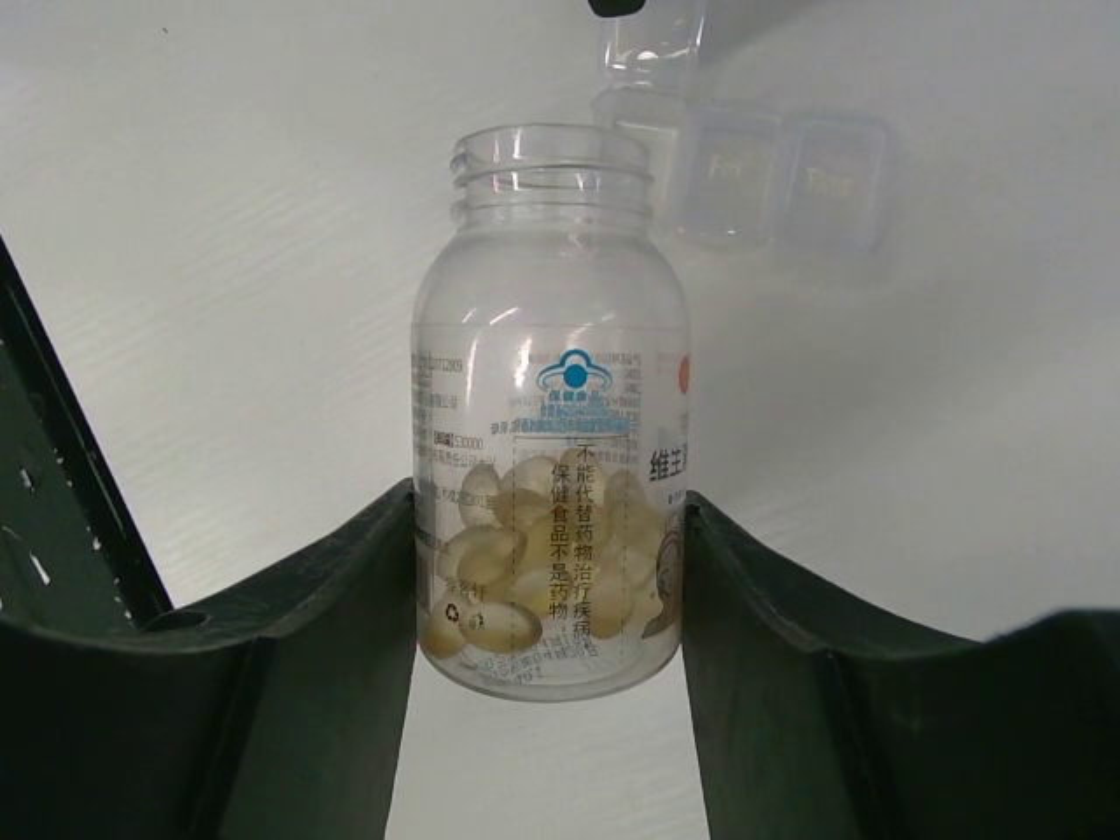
In camera coordinates, the bottle located at (550, 322) has a depth of 10 centimeters.
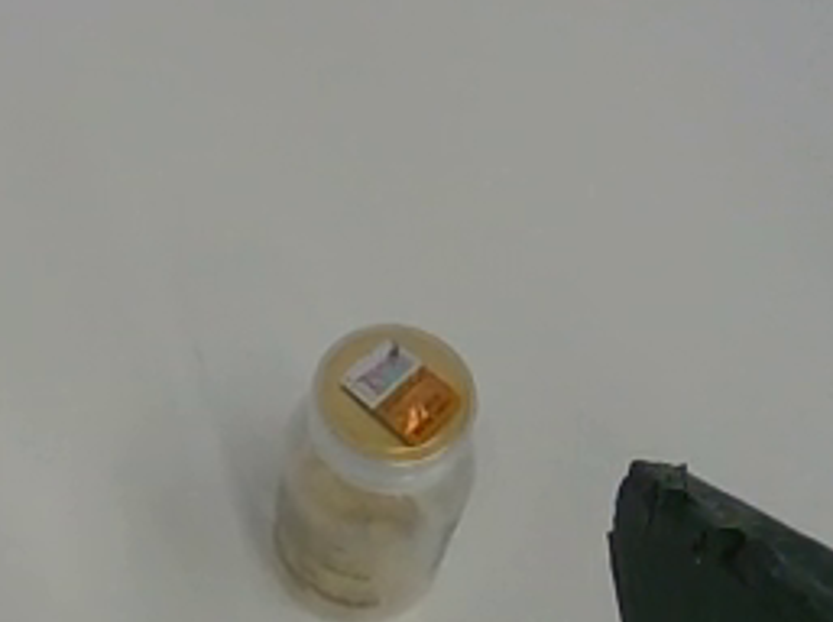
In camera coordinates, the small amber vial located at (377, 474) has a depth of 30 centimeters.
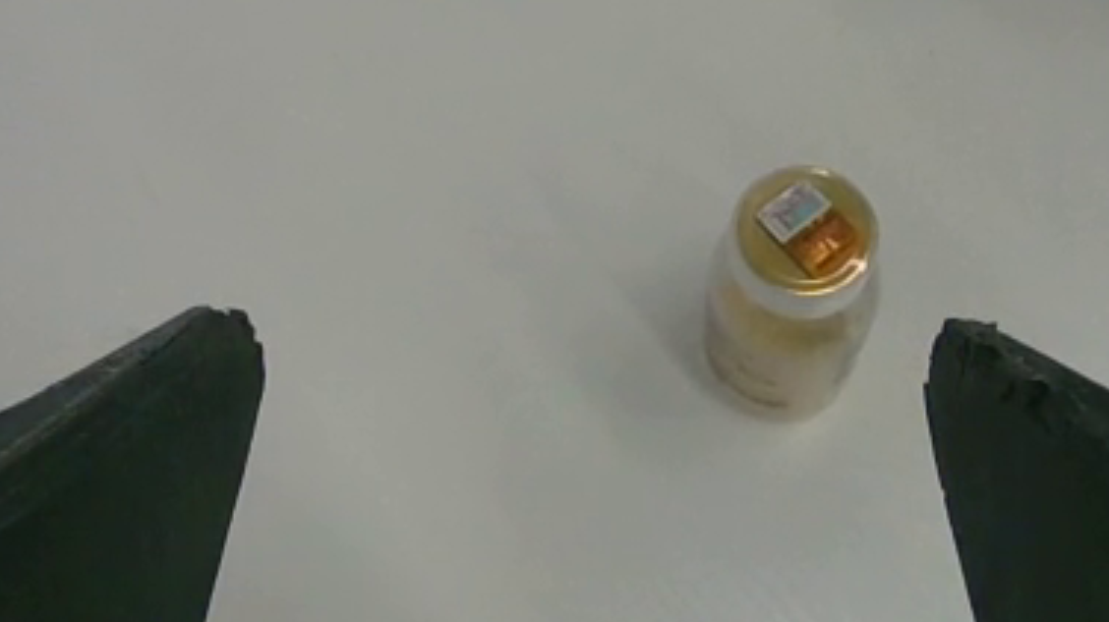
In camera coordinates, the amber vial located at (791, 278) has a depth of 30 centimeters.
